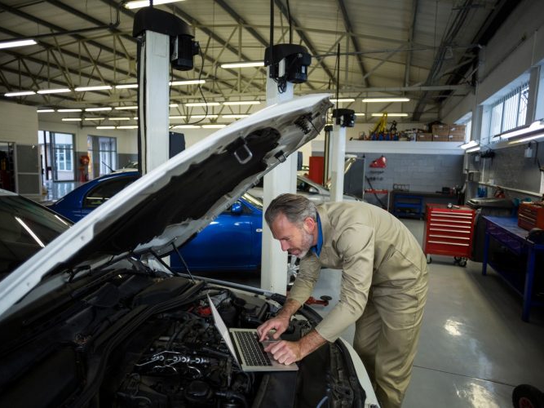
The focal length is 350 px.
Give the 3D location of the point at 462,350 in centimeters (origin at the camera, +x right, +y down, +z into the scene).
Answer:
(156, 120, 285)

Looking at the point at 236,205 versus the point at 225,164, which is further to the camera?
the point at 236,205

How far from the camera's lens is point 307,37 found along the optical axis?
9.13m

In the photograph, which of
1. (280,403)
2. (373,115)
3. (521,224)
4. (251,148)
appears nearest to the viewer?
(280,403)

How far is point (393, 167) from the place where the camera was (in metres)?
10.9

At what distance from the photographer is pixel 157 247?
1.85 metres

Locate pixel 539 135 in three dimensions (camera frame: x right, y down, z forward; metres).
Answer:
(3.10, -0.80, 4.04)

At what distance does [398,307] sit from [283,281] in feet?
4.14

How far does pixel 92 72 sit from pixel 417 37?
10.4 m

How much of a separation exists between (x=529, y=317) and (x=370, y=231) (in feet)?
10.2

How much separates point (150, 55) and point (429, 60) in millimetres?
9942

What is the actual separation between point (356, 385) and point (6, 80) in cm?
1420

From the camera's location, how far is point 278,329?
4.93ft

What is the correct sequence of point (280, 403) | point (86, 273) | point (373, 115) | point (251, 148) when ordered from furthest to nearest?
1. point (373, 115)
2. point (86, 273)
3. point (251, 148)
4. point (280, 403)

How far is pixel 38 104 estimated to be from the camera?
47.9 ft

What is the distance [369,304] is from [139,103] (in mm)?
1718

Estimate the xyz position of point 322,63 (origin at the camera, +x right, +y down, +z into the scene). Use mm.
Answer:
(1663, -4634, 11401)

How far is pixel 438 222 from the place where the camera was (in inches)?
200

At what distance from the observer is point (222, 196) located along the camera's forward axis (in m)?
1.68

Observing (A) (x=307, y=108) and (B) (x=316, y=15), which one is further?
(B) (x=316, y=15)

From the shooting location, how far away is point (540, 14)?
484 centimetres

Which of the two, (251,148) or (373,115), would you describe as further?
(373,115)

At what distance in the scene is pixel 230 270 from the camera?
162 inches
